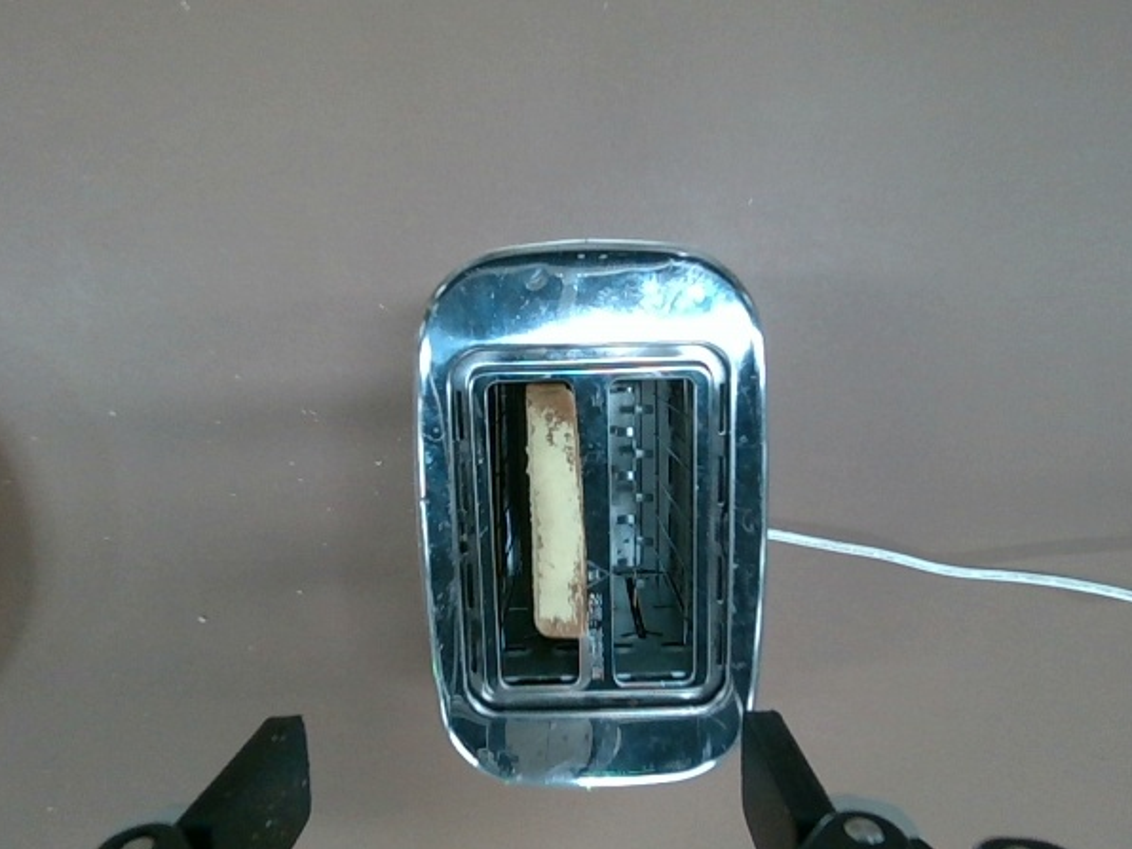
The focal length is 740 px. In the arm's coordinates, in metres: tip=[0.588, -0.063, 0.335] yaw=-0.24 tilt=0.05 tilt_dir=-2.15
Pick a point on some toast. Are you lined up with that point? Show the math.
Toast: pixel (555, 509)
Spot straight below the gripper: (550, 545)
Gap right in the picture ≈ 0.003 m
Gap up in the picture ≈ 0.015 m
Picture right, in the arm's axes = (cos(yaw), sin(yaw)) = (cos(-0.24), sin(-0.24)) = (0.971, -0.238)
Picture up, in the arm's axes = (-sin(yaw), cos(yaw)) = (0.238, 0.971)
Move = gap right * picture right + gap up * picture up = 0.003 * (0.971, -0.238) + 0.015 * (0.238, 0.971) = (0.006, 0.014) m
Goal = tip + move = (0.588, -0.063) + (0.006, 0.014) = (0.594, -0.049) m
Length of the move = sqrt(0.006^2 + 0.014^2) = 0.015 m
Lined up (within 0.02 m)? 0.015 < 0.02, so yes
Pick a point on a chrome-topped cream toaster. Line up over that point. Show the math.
Chrome-topped cream toaster: pixel (591, 732)
Spot straight below the gripper: (550, 545)
Gap right in the picture ≈ 0.017 m
Gap up in the picture ≈ -0.094 m
Picture right, in the arm's axes = (cos(yaw), sin(yaw)) = (cos(-0.24), sin(-0.24)) = (0.971, -0.238)
Picture up, in the arm's axes = (-sin(yaw), cos(yaw)) = (0.238, 0.971)
Move = gap right * picture right + gap up * picture up = 0.017 * (0.971, -0.238) + (-0.094) * (0.238, 0.971) = (-0.006, -0.095) m
Goal = tip + move = (0.588, -0.063) + (-0.006, -0.095) = (0.582, -0.158) m
Length of the move = sqrt((-0.006)^2 + (-0.095)^2) = 0.095 m
Already lined up (within 0.02 m)? 0.095 >= 0.02, so no
